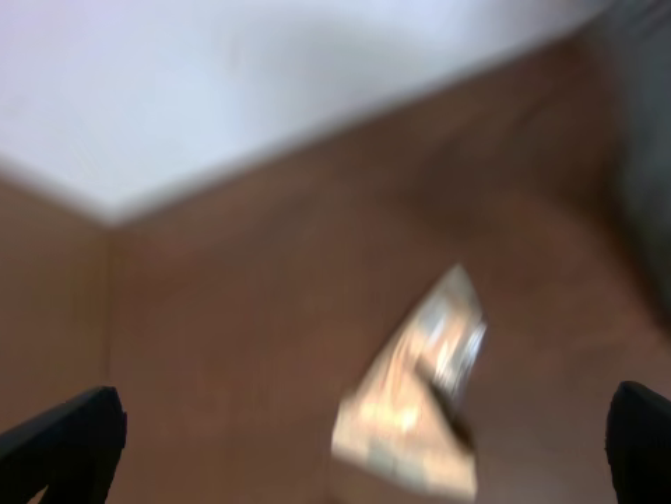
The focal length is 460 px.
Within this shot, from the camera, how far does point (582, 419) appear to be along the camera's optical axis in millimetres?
396

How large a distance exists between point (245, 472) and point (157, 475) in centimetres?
12.5

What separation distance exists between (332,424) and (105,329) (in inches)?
14.49

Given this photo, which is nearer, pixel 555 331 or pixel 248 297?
pixel 555 331

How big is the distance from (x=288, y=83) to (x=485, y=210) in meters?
0.272

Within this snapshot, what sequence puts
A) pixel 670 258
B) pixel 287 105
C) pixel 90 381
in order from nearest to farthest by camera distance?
pixel 670 258
pixel 287 105
pixel 90 381

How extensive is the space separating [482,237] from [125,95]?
16.97 inches

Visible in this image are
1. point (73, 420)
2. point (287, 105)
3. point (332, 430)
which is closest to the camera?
point (73, 420)

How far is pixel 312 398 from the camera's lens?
497mm

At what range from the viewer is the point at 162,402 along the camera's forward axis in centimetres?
57.0

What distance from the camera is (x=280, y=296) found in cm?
54.8

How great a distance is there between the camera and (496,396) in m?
0.427

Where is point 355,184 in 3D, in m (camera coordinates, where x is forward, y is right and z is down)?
(0.550, 0.024, -0.082)

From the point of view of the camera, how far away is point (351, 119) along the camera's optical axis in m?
0.578

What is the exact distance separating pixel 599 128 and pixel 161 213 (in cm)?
56.5

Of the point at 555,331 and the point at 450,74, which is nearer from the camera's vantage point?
the point at 555,331

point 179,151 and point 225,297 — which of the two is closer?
point 225,297

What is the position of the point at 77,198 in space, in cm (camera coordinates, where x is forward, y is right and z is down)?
(67.7, -38.6, -8.1)

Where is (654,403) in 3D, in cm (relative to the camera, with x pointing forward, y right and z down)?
(8.0, 5.7, 2.7)

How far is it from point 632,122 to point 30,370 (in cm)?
74.2

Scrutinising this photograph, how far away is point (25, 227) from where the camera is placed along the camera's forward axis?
60.4 centimetres

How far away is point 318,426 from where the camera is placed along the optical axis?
48.5 centimetres

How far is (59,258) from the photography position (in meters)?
0.634
